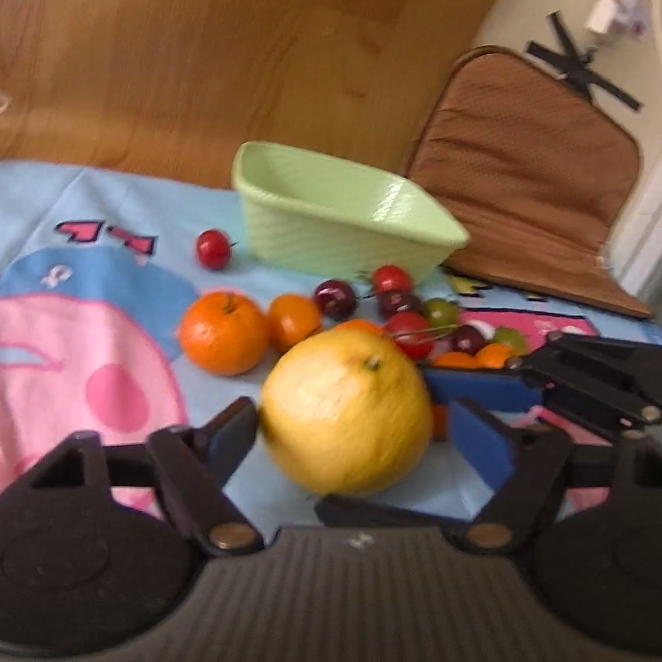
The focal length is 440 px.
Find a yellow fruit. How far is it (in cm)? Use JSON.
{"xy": [344, 405], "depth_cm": 13.4}
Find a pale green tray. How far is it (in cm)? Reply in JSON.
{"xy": [325, 215], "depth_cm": 26.6}
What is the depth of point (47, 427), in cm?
13.5
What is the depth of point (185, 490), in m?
0.069
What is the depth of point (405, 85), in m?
0.423
